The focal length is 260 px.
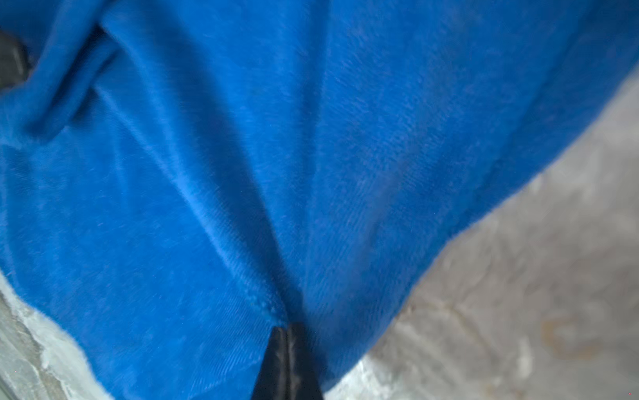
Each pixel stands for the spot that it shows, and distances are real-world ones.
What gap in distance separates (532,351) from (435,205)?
54 millimetres

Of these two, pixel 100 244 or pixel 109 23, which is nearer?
pixel 109 23

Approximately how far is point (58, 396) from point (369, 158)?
25.5 centimetres

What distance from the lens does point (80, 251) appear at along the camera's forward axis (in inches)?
4.87

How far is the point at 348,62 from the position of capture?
0.081 metres

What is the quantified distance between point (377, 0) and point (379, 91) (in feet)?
0.079

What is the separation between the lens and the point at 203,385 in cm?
11.4

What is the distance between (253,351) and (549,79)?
13.3cm

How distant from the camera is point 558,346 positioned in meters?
0.096

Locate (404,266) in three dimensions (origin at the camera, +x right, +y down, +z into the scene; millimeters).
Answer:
(29, 22, 98)

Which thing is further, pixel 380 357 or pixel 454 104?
pixel 380 357

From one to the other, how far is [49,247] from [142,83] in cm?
11.7

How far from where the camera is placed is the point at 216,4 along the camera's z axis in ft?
0.276

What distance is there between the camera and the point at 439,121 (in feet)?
0.282

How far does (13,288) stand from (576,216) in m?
0.285

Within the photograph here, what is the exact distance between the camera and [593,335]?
9.3cm

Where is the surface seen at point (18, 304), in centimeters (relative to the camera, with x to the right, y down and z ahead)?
(-21.5, 7.0, 16.3)

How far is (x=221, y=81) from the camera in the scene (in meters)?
0.088

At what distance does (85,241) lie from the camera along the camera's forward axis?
12.1 centimetres

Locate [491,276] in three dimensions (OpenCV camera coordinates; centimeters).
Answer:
(5.6, 2.3, 9.7)
